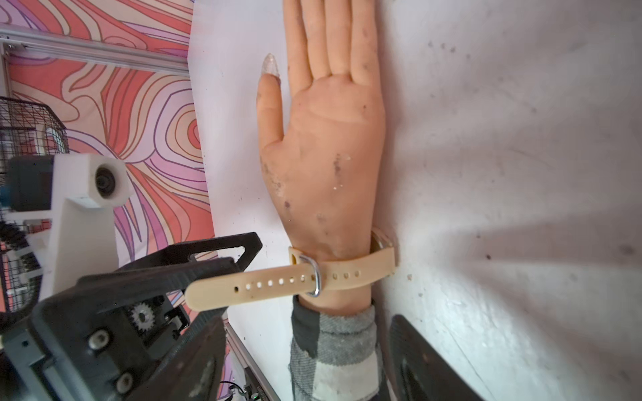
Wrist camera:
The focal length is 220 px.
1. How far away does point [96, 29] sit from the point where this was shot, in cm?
Roughly 51.8 cm.
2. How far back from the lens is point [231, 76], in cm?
34.1 cm or so.
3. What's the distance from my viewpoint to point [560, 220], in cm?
7.7 cm.
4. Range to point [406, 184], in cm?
Close to 12.1 cm.
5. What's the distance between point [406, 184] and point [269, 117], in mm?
I get 97 mm.
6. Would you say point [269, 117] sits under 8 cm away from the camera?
No.
